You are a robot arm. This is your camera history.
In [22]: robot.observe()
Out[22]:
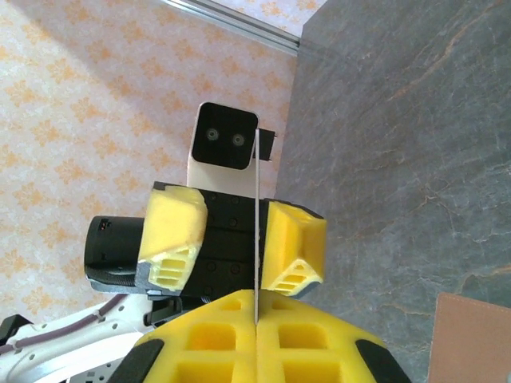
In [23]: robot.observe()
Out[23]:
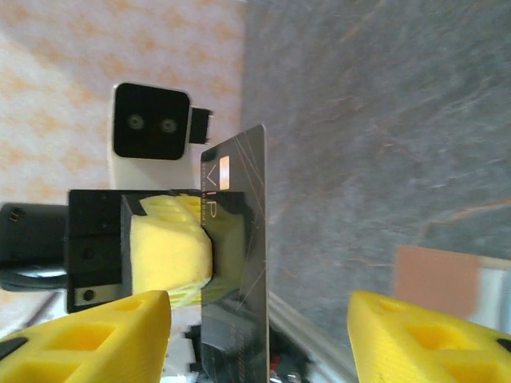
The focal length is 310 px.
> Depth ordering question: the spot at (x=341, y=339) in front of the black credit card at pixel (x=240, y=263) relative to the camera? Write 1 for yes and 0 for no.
0
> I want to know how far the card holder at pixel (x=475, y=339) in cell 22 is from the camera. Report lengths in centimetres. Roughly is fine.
26
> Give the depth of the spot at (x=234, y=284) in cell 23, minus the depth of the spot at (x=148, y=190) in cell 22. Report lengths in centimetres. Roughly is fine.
-66
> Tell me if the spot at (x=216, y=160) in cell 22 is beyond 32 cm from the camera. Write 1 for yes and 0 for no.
0
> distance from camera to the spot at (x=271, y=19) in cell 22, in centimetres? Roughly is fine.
82
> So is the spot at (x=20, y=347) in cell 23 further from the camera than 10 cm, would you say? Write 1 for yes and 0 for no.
0
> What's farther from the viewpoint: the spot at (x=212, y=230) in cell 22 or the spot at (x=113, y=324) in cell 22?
spot at (x=113, y=324) in cell 22
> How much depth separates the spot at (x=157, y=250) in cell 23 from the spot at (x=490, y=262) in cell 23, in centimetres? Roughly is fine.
12
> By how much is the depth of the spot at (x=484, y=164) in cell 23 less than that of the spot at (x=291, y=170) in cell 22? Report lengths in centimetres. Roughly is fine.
47
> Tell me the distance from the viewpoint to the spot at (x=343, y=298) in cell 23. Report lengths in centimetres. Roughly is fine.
38
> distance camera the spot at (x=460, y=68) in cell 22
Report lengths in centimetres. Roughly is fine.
35
